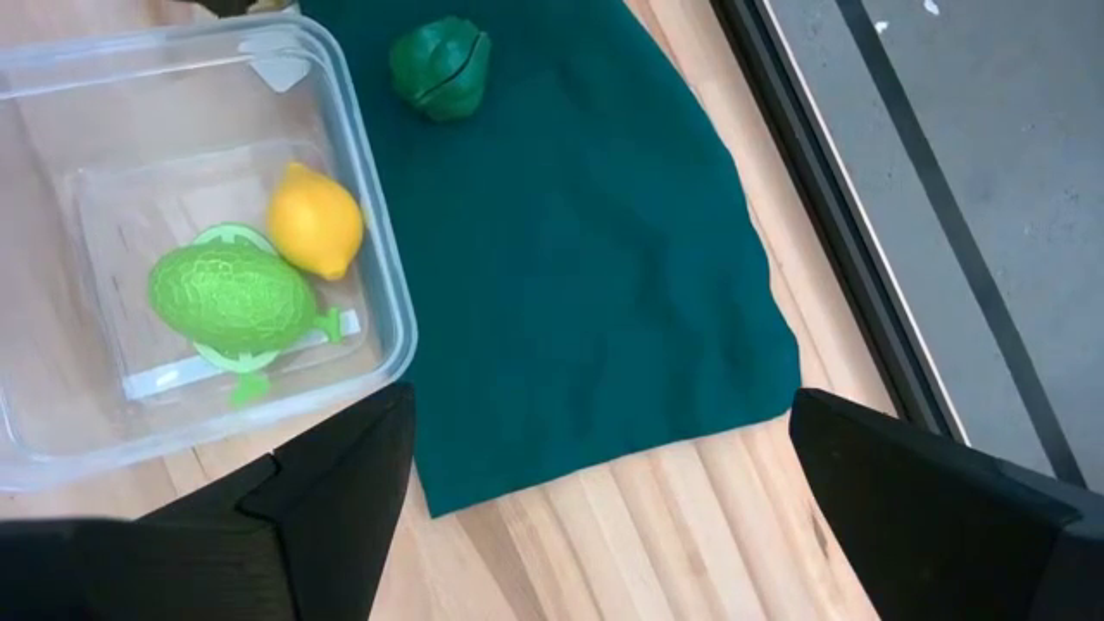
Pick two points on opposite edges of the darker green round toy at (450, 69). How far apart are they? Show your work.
Real size ≈ 4.9 cm
Endpoints: (390, 69), (487, 69)
Size in pixels = 487 - 390 = 97 px
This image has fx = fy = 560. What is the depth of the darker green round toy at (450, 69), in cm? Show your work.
Distance from the camera = focal length × real size / size in pixels = 560 × 4.9 / 97 = 28.3 cm
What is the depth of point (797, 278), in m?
0.350
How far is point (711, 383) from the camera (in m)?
0.324
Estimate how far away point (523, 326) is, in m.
0.311
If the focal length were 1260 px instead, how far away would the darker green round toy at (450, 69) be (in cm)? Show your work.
Distance from the camera = focal length × real size / size in pixels = 1260 × 4.9 / 97 = 63.6 cm
